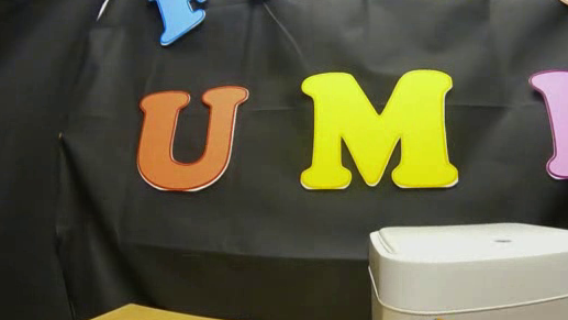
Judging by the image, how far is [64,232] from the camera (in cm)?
76.5

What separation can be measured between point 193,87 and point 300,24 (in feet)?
1.039

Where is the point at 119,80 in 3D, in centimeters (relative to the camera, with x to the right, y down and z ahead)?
(-46.8, -25.2, 88.7)

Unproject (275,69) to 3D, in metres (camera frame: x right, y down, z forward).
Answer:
(-0.026, -0.243, 0.814)

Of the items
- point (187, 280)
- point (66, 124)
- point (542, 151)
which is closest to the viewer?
point (542, 151)

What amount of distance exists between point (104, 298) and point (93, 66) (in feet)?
2.335

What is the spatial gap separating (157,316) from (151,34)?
838 millimetres

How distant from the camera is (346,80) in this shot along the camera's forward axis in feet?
2.505

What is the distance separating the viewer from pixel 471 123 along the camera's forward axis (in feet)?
2.183

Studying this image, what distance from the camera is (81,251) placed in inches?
30.59

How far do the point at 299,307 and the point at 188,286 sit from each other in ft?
0.842

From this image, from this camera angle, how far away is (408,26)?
2.457 ft

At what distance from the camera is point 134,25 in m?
0.932

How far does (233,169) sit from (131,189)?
270 millimetres

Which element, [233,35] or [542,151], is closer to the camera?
[542,151]

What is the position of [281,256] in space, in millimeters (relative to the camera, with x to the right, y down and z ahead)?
(-9, 222, 688)

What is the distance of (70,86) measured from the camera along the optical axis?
838mm

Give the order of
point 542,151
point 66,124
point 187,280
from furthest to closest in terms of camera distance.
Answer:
point 66,124, point 187,280, point 542,151

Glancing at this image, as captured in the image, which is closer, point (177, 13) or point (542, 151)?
point (542, 151)

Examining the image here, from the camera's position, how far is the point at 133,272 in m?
0.761

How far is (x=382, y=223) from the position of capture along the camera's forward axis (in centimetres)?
66.9

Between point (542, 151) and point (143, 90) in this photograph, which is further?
point (143, 90)

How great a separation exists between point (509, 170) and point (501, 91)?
0.674 ft
